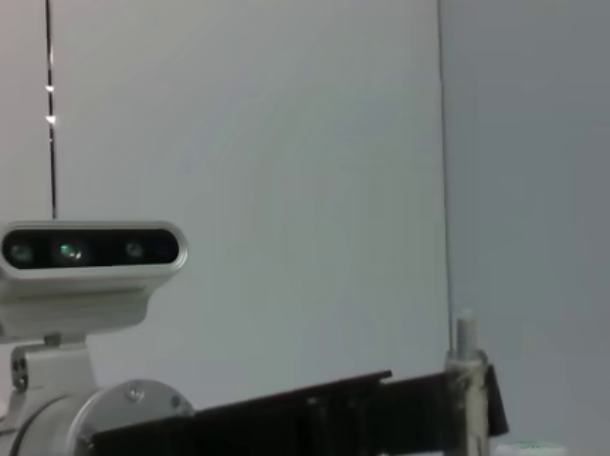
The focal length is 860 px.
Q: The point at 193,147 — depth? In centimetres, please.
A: about 84.6 cm
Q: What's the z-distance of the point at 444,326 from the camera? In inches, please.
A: about 36.7 in
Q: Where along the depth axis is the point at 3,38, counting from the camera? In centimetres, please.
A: about 79.1 cm
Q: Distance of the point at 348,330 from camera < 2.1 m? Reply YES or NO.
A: YES
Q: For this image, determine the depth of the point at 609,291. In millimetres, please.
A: about 691 mm
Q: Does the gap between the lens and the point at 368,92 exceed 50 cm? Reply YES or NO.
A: YES
